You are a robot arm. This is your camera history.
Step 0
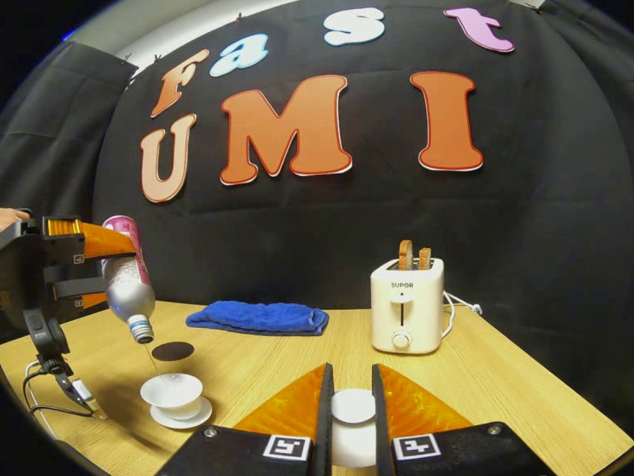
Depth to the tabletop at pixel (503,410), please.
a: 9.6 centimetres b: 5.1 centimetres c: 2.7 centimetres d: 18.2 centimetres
d
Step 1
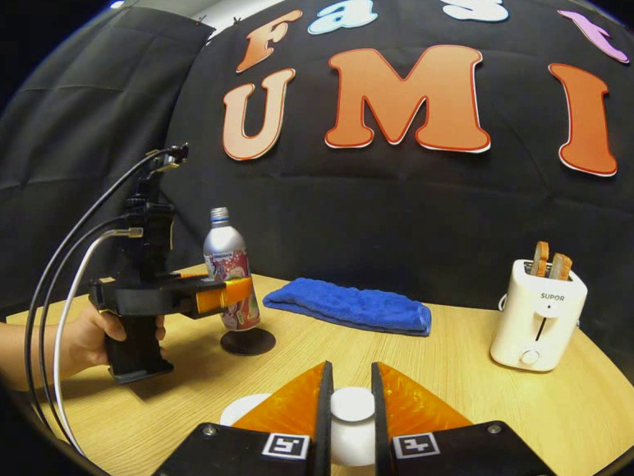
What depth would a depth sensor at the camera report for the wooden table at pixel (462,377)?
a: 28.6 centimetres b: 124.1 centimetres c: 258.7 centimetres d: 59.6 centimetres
a
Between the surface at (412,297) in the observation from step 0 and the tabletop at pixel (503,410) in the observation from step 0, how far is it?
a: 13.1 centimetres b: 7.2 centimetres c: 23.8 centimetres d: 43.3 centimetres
c
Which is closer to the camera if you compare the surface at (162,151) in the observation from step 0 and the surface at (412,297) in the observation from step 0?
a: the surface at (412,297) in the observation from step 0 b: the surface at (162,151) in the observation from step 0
a
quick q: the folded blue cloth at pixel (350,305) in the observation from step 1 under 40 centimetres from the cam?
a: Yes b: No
b
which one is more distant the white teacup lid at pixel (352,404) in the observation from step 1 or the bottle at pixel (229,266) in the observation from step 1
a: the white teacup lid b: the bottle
b
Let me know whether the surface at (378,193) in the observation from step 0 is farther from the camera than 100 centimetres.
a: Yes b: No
b
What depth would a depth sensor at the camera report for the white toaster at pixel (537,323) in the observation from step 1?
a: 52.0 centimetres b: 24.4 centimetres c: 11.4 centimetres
b
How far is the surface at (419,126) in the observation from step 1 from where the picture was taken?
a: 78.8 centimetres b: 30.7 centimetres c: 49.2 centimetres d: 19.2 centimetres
c
